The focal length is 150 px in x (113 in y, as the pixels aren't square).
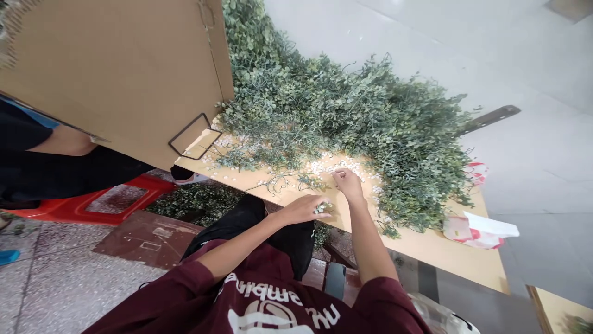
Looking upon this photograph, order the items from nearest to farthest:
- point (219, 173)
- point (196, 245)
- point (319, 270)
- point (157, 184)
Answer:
1. point (219, 173)
2. point (196, 245)
3. point (319, 270)
4. point (157, 184)

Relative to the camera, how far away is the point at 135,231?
49.5 cm

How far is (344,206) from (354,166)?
203 mm

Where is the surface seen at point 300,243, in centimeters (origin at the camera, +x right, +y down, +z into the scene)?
(3.7, 34.2, 49.7)

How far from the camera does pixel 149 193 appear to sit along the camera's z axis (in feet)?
2.97

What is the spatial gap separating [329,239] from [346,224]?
0.88 meters

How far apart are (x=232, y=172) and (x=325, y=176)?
0.29 metres

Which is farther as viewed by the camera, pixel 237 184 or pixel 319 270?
pixel 319 270

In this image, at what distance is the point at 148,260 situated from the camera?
46.3 cm

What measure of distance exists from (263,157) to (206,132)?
8.27 inches

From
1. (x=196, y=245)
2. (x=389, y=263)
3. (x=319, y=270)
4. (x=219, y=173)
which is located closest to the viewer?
(x=389, y=263)

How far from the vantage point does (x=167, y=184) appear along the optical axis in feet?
3.45

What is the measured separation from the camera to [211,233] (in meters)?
0.47

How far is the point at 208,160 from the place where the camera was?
42.8 cm

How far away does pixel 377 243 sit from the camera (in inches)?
12.69

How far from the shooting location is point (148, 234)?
498 mm

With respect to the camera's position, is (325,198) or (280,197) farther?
(280,197)

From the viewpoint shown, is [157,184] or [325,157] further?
[157,184]

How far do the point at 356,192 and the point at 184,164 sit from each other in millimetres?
489

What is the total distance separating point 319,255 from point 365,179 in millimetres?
969

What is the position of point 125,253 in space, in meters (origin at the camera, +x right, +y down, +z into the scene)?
(-0.523, 0.361, 0.465)

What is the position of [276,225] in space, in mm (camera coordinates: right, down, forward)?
(-33, 183, 345)

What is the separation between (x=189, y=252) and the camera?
0.46 meters
